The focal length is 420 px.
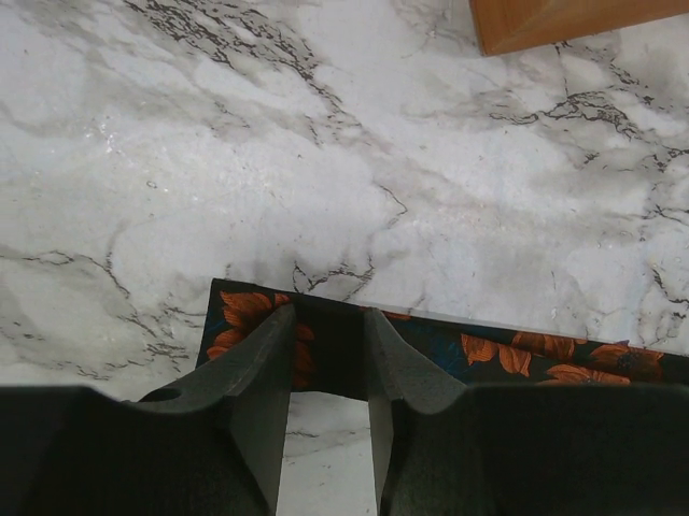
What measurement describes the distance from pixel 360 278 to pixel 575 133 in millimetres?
108

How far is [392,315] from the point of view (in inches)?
6.54

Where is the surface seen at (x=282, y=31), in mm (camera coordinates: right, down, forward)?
(-24, -83, 151)

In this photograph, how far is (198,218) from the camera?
0.152 meters

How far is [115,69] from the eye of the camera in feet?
0.469

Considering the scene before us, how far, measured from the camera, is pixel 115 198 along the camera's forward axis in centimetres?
14.6

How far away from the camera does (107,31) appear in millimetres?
141

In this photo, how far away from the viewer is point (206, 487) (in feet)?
0.198

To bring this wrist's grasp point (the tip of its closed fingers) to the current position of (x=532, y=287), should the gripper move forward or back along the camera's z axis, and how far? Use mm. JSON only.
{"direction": "forward", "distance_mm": 27}

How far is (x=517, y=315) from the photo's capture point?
0.578ft

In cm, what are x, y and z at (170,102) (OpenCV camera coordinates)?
(-6.2, -5.6, 14.7)

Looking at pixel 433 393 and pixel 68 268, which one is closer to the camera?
pixel 433 393

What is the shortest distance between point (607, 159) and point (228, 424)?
0.604 feet

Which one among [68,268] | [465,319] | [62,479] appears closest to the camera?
[62,479]

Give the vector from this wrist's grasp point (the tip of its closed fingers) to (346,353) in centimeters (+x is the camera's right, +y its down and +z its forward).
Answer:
(0.6, 1.6, 1.4)

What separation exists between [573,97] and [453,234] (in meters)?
0.076

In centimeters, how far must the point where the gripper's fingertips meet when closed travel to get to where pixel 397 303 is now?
3.2

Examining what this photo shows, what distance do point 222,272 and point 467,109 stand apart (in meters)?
0.113

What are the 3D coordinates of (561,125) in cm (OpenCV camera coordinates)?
(8.8, -5.7, 17.2)

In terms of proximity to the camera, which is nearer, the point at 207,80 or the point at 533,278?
the point at 207,80

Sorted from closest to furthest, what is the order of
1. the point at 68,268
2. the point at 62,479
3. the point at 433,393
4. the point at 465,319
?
1. the point at 62,479
2. the point at 433,393
3. the point at 68,268
4. the point at 465,319

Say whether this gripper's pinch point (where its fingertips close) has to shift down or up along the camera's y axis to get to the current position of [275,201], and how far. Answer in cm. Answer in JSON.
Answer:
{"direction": "up", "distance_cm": 4.2}

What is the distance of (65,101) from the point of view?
0.141 m

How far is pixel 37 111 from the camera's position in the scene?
0.140 metres

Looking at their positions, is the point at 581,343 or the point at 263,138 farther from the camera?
the point at 581,343

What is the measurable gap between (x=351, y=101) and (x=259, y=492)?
0.130 m

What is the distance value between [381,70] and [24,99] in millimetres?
123
